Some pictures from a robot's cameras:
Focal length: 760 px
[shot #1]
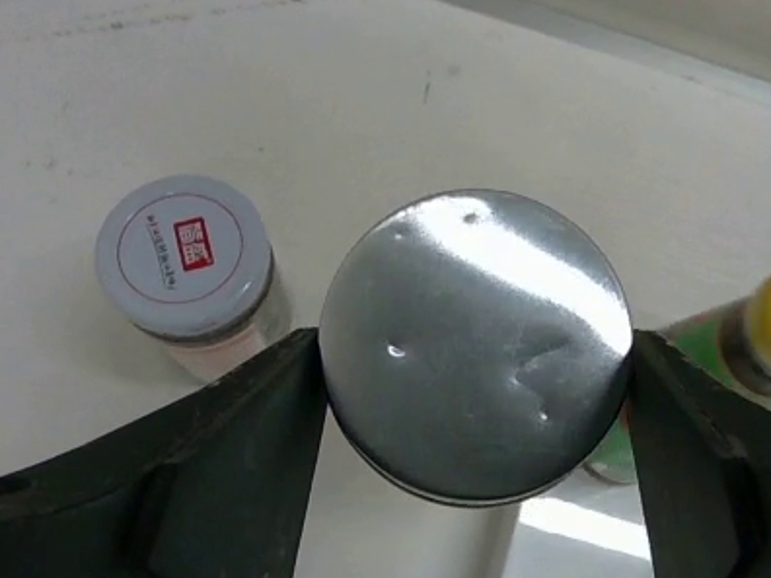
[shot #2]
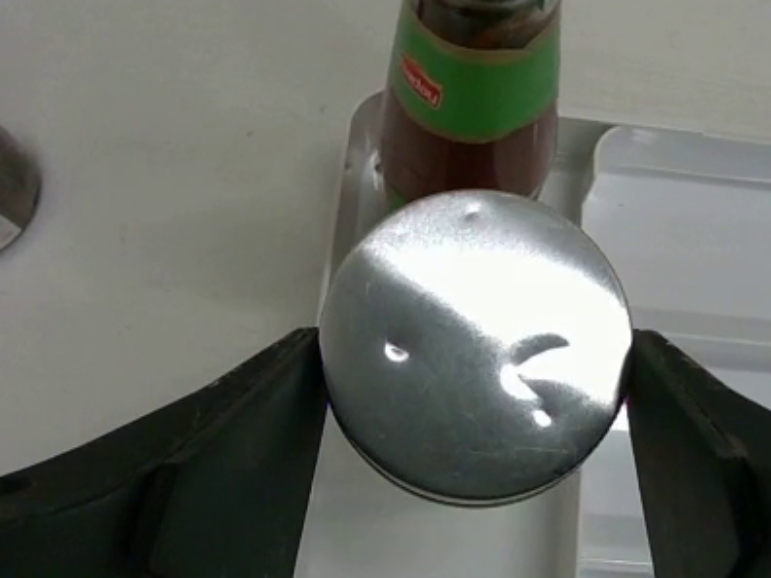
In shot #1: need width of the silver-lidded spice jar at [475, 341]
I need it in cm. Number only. 5.5
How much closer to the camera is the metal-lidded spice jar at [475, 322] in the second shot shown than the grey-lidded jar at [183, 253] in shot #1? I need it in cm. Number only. 14.7
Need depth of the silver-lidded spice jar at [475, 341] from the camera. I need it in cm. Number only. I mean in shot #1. 13.2
